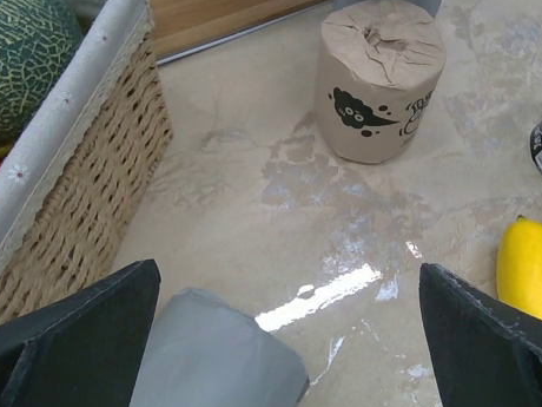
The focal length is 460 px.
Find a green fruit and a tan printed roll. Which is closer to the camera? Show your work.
Green fruit: pixel (5, 34), depth ≈ 24.2 cm
Tan printed roll: pixel (382, 58), depth ≈ 36.7 cm
Comparison: 24.2 < 36.7
Answer: green fruit
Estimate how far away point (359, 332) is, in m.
0.38
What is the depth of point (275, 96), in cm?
48.2
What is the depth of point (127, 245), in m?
0.39
